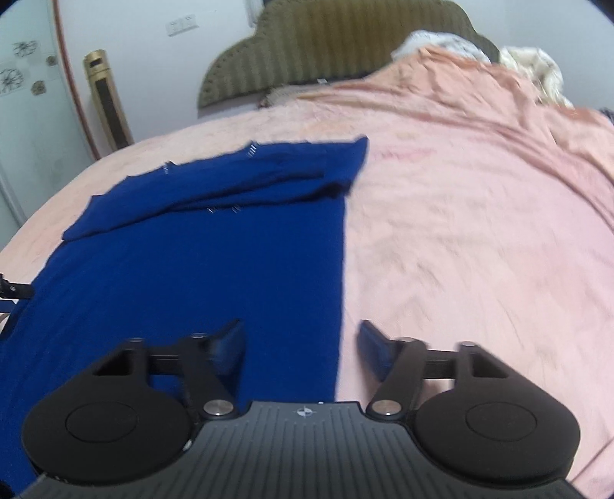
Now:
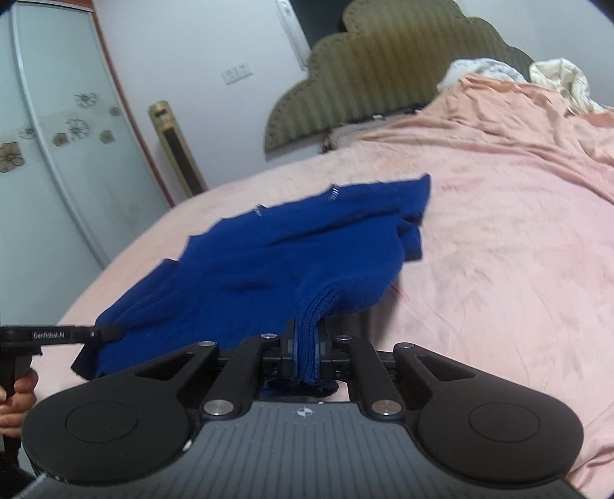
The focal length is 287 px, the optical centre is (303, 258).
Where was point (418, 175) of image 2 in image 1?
[353, 137]
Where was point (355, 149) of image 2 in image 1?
[289, 108]
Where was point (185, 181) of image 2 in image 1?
[112, 136]
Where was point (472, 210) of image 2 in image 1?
[417, 184]
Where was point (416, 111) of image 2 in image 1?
[364, 77]
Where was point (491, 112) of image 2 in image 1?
[449, 86]
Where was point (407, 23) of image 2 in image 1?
out of view
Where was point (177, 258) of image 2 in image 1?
[74, 221]
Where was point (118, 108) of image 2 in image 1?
[55, 57]
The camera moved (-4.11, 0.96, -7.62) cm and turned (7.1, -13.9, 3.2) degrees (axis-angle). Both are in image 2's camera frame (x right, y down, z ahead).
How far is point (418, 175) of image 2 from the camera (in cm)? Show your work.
Match in image 1: (353, 137)
Lens distortion: too large to triangulate
Depth by eye: about 46.6 cm
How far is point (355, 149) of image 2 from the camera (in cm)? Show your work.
Match in image 1: (289, 108)
Lens distortion: too large to triangulate
Depth by eye: about 81.5 cm
